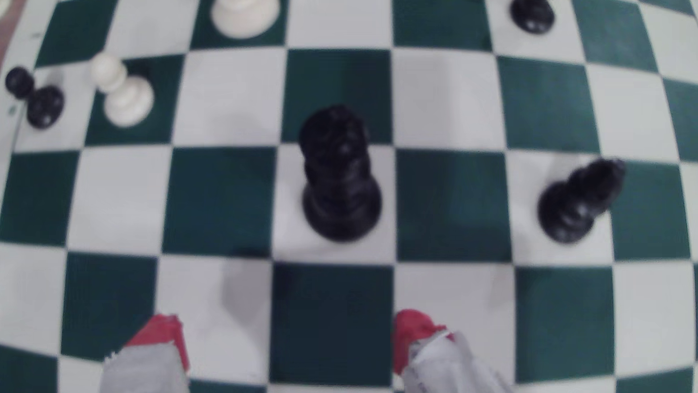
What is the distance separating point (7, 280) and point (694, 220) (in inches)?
10.30

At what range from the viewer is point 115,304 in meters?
0.17

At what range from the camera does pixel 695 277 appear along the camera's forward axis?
163mm

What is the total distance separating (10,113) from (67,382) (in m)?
0.12

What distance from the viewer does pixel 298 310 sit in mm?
165

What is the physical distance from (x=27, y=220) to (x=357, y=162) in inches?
5.23

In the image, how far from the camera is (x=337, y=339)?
16.2 cm

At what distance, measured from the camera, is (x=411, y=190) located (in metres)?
0.18

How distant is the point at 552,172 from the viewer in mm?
176

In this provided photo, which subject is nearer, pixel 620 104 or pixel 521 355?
pixel 521 355

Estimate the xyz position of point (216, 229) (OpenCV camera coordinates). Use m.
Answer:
(-0.043, 0.011, 0.173)

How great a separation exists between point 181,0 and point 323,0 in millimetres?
58

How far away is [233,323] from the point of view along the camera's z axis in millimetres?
164

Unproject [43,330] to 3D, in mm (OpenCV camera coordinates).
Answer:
(-108, 47, 163)

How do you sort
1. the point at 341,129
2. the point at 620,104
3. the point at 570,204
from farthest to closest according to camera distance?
the point at 620,104 > the point at 570,204 > the point at 341,129

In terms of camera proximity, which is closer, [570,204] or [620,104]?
[570,204]

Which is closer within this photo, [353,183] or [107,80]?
[353,183]

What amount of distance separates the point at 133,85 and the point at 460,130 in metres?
0.11

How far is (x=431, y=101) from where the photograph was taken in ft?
0.61

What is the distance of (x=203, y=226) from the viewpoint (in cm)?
17.3

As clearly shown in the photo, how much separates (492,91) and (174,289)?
0.13 meters

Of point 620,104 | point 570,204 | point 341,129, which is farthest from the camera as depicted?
point 620,104

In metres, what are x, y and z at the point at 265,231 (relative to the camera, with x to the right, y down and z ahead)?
(-0.026, 0.011, 0.173)
